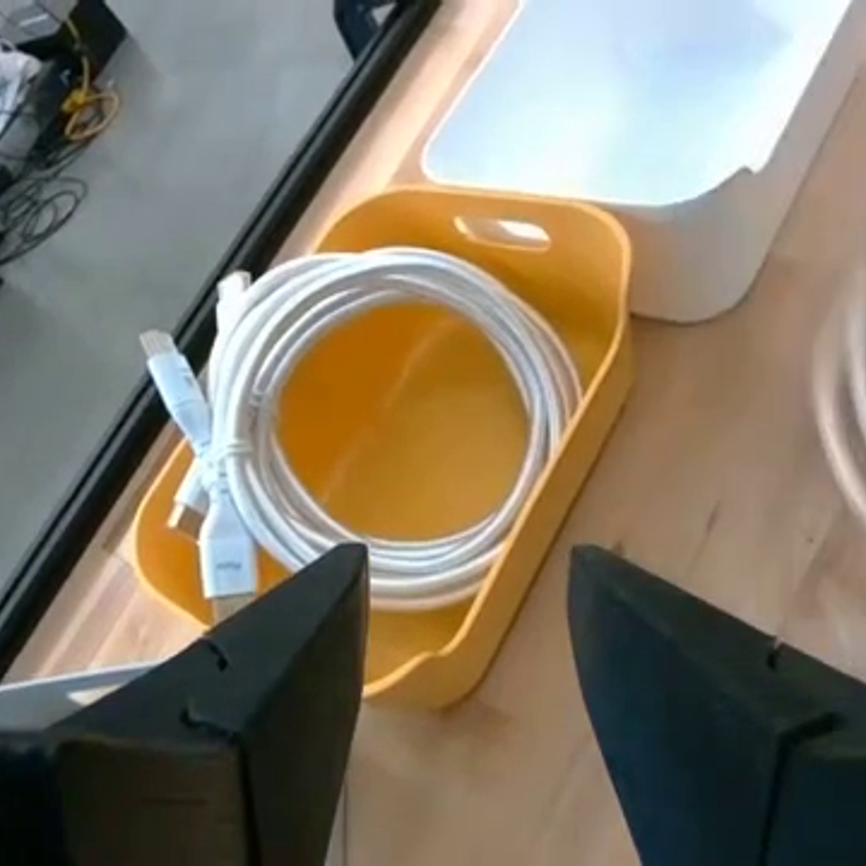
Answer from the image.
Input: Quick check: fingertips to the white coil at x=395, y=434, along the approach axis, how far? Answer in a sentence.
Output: The gripper's remaining advance to be level with the white coil at x=395, y=434 is 0.267 m.
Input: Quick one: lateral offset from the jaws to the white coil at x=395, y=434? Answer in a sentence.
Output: The lateral move that lines the hand up with the white coil at x=395, y=434 is 0.002 m left.
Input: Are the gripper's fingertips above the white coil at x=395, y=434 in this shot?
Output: No.
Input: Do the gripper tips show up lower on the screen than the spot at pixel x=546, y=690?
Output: No.
